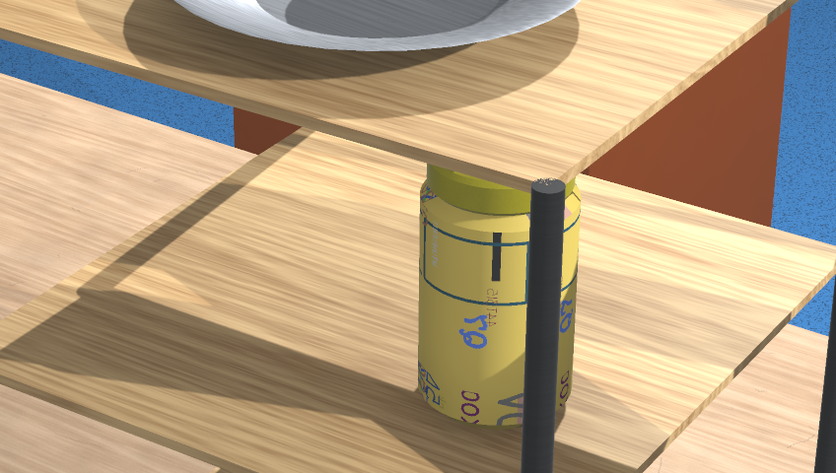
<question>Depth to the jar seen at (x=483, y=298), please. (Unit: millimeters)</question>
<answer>944 mm</answer>
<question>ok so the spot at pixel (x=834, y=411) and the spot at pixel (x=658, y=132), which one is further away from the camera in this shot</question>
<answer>The spot at pixel (x=658, y=132)</answer>
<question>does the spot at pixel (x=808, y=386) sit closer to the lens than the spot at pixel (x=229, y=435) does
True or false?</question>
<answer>False</answer>
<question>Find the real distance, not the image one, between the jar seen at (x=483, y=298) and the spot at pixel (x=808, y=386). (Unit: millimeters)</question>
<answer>443 mm</answer>
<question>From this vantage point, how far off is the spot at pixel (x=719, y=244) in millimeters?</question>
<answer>1124 mm</answer>
